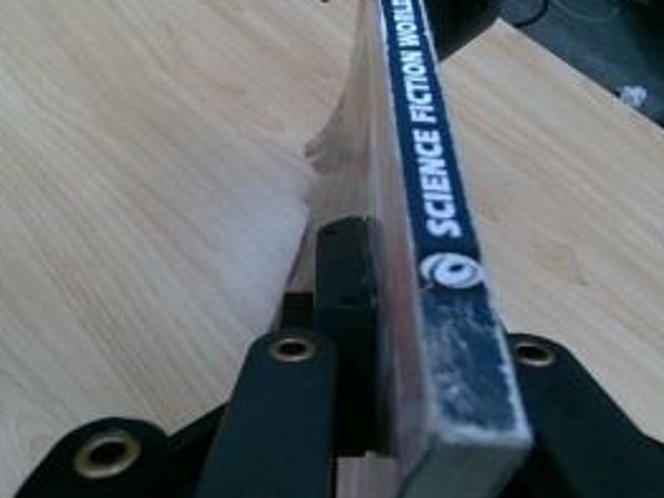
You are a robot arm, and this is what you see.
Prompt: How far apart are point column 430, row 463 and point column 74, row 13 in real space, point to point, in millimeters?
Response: 462 millimeters

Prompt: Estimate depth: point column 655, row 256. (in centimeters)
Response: 36.0 centimeters

